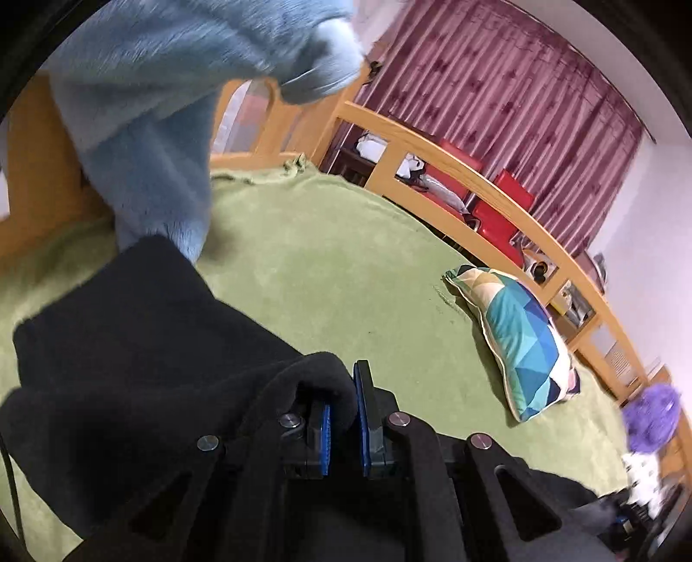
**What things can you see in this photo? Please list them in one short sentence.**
I can see a bed with wooden rails and a green cover, a multicoloured geometric pillow, light blue fuzzy fabric, black cloth, red chairs, a fluffy purple object, curtains and a black gripper.

**How far do you reckon the wooden bed rail near column 497, row 199 is from the colourful patchwork pillow near column 514, row 337? No need to be exact.**
451 mm

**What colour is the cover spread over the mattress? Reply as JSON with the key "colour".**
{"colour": "light green"}

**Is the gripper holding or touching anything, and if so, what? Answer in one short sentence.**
Yes, the gripper is touching a piece of black cloth, which is bunched up at its jaws.

**Depth to the colourful patchwork pillow near column 514, row 337, please. No need to be exact.**
377 mm

